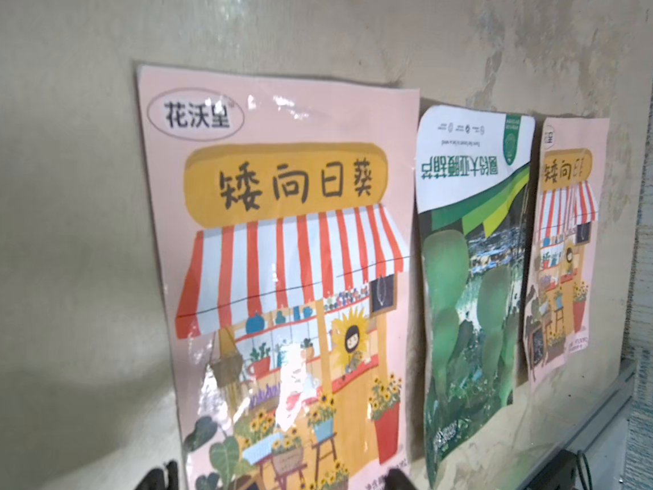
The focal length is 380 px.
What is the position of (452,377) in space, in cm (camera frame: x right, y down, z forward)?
(6.8, 6.9, 21.7)

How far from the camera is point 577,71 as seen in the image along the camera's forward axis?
0.301 metres

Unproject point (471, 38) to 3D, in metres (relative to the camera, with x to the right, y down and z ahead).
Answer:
(0.069, -0.094, 0.205)

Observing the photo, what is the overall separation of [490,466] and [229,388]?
0.226 m

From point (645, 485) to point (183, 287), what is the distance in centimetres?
65.2

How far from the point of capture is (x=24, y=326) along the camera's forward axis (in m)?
0.082

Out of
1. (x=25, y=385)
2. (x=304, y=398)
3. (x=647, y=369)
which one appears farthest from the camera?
(x=647, y=369)

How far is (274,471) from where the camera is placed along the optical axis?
0.137 meters

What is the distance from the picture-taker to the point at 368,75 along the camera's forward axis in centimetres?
15.7

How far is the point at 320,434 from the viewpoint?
152mm

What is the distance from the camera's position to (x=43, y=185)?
0.084 metres

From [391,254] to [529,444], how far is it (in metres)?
0.234

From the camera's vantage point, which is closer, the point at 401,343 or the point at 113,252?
the point at 113,252

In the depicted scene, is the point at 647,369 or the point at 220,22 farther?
the point at 647,369

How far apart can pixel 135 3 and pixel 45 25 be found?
23mm

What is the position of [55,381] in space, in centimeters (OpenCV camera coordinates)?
(-6.9, 3.3, 8.7)

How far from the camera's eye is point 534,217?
0.270 metres

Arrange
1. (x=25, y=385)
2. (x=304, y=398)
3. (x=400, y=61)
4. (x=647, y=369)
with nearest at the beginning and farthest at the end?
(x=25, y=385)
(x=304, y=398)
(x=400, y=61)
(x=647, y=369)

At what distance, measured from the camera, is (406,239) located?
0.592ft

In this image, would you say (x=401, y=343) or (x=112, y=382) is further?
(x=401, y=343)

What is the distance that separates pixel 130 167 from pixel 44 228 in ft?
0.084

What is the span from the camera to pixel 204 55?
0.361 ft

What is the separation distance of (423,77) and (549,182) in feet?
0.475
